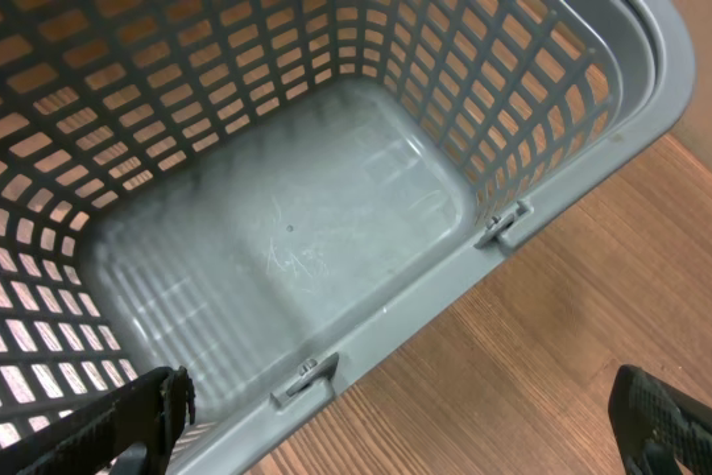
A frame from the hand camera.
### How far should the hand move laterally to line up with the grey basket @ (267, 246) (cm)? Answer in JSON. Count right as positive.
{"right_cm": -12.9}

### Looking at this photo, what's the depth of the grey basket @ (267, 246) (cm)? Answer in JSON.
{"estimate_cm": 42.5}

